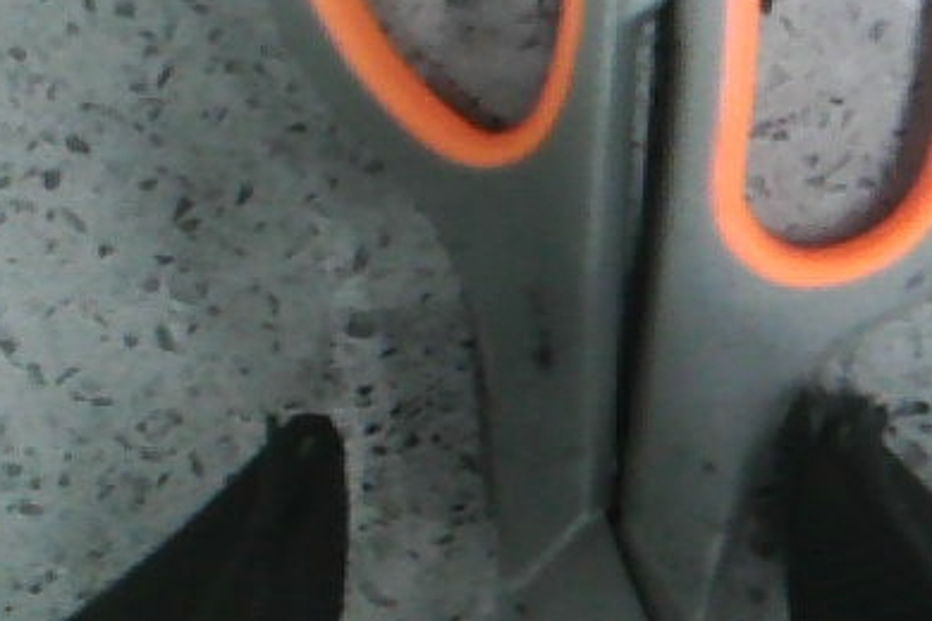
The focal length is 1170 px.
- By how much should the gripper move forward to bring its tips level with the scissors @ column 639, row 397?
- Approximately 0.9 cm.
